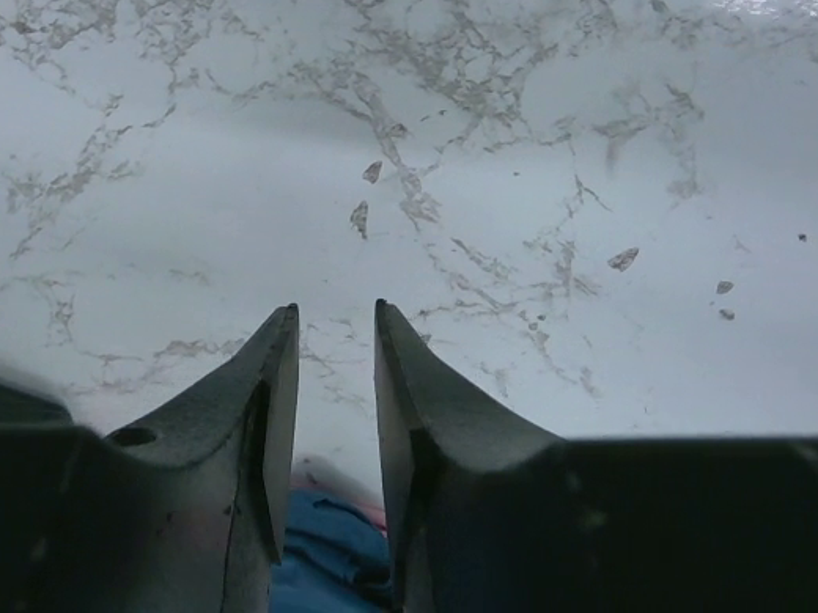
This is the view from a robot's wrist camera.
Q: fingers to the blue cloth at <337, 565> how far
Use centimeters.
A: 22.5 centimeters
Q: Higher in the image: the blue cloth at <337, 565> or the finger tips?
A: the finger tips
